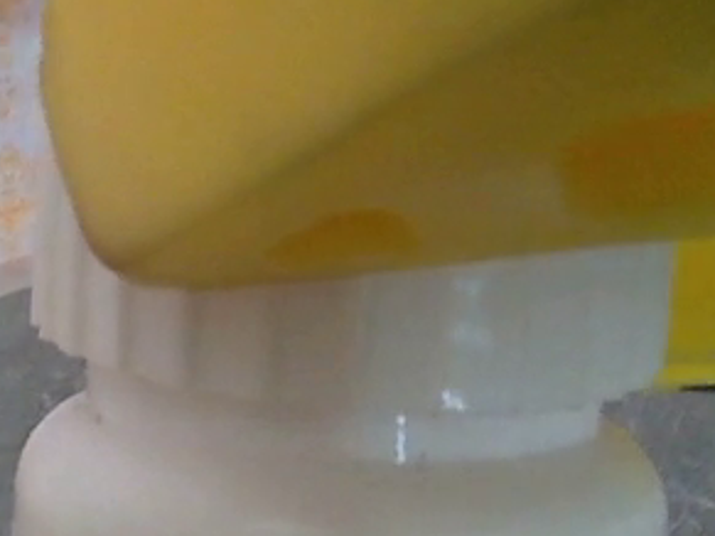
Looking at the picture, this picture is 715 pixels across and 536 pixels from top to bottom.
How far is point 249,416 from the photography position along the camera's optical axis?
55 millimetres

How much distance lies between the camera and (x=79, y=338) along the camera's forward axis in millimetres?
60

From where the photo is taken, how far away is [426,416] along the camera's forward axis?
5.4 centimetres

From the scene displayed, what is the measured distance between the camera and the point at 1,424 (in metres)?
0.425

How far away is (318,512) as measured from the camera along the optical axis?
0.172 feet

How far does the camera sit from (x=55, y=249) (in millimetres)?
61

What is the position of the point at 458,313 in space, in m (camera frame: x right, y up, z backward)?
(0.005, -0.003, -0.054)

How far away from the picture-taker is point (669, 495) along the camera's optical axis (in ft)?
1.506

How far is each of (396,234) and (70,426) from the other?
0.028 meters

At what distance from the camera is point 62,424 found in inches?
2.46

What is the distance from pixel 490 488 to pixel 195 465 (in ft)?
0.055

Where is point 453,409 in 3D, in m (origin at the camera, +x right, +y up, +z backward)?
(0.005, -0.008, -0.055)

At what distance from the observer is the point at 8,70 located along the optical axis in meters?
0.506

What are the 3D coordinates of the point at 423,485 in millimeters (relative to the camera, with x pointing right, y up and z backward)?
(4, -12, -54)
